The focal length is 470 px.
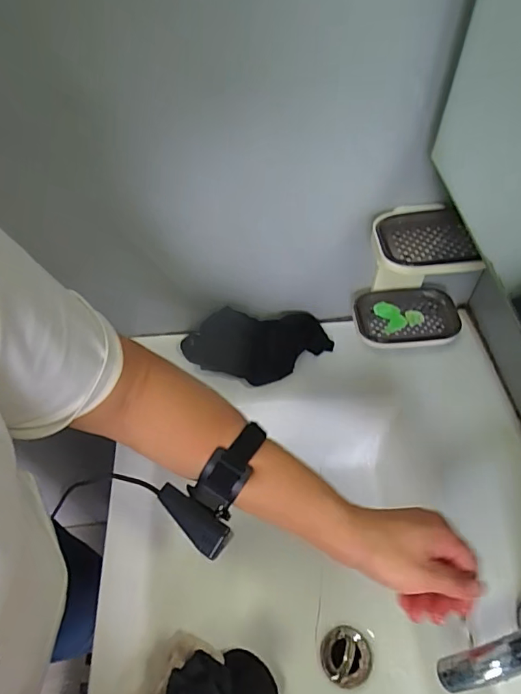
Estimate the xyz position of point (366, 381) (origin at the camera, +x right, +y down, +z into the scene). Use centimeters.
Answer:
(14.4, 4.7, 63.8)

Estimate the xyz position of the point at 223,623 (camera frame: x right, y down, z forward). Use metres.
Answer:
(-0.047, 0.354, 0.605)

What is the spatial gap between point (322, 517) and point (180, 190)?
0.451 meters

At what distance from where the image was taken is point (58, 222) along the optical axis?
52.4 centimetres

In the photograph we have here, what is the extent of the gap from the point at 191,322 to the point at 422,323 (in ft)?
1.016

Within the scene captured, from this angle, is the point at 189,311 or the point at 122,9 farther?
the point at 189,311

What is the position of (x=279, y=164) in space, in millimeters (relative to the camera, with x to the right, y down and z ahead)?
(20, -191, 493)

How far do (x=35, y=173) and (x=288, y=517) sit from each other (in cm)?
40.7

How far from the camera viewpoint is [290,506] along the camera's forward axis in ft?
1.222

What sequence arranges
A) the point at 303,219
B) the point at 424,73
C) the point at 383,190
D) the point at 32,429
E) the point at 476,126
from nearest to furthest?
the point at 32,429 → the point at 424,73 → the point at 476,126 → the point at 383,190 → the point at 303,219

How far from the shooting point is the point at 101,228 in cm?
54.7

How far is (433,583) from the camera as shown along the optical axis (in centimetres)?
35.2

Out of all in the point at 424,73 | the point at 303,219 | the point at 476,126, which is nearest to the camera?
the point at 424,73

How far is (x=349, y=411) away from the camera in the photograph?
630mm

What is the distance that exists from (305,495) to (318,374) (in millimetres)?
288

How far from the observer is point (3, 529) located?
0.841 feet

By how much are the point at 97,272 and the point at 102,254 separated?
31 mm

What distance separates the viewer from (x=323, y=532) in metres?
0.365

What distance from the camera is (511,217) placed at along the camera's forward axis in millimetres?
574

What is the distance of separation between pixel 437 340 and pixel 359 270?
0.147 meters

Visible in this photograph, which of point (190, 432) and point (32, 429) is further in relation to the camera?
point (190, 432)

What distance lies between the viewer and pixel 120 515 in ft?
1.716

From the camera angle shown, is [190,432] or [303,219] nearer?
[190,432]
